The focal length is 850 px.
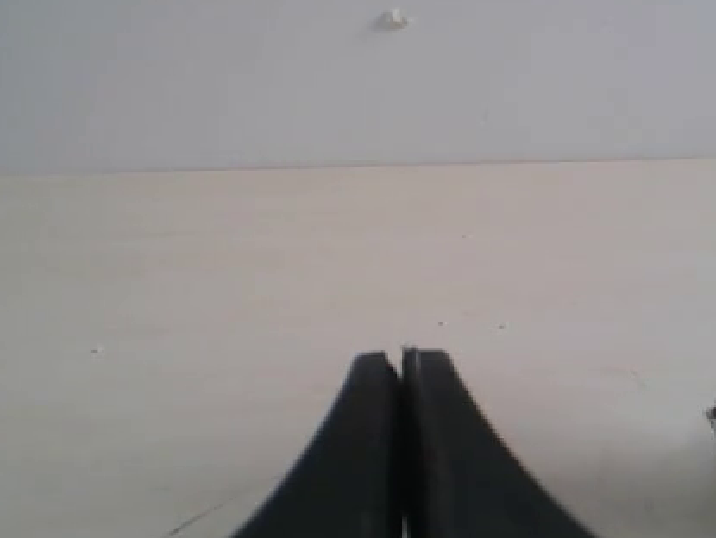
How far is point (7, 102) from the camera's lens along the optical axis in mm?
631

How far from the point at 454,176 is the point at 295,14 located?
0.613 feet

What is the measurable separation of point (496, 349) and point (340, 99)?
26.4 cm

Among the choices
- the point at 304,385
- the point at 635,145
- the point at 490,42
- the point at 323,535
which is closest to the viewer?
the point at 323,535

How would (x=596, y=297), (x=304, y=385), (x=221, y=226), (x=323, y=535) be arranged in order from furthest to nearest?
1. (x=221, y=226)
2. (x=596, y=297)
3. (x=304, y=385)
4. (x=323, y=535)

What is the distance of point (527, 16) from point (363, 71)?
137mm

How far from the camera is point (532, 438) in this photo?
1.455 ft

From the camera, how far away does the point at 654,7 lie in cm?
66.3

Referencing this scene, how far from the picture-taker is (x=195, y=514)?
1.294ft

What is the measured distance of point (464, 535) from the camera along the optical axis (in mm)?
75

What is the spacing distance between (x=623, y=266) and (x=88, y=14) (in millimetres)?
418

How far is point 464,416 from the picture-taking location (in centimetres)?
9.7

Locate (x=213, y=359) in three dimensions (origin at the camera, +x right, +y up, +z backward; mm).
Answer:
(-81, -50, -486)

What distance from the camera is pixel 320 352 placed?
0.49 m

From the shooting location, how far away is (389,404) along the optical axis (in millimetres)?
100

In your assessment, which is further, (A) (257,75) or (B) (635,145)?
(B) (635,145)

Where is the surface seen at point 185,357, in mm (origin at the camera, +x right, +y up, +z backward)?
(-96, -49, -486)

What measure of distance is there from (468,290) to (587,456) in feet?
0.50

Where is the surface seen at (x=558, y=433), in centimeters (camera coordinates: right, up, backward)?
(10.4, -8.5, -44.7)

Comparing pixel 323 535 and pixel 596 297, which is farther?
pixel 596 297

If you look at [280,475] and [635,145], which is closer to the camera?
[280,475]

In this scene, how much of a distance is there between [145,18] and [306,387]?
30.9 centimetres

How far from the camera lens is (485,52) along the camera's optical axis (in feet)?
2.18
